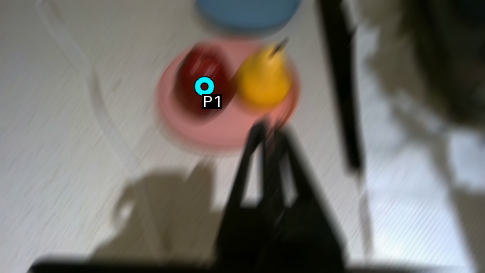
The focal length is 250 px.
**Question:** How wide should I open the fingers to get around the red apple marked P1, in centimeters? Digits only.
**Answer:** 7

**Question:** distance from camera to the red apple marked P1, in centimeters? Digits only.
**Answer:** 27

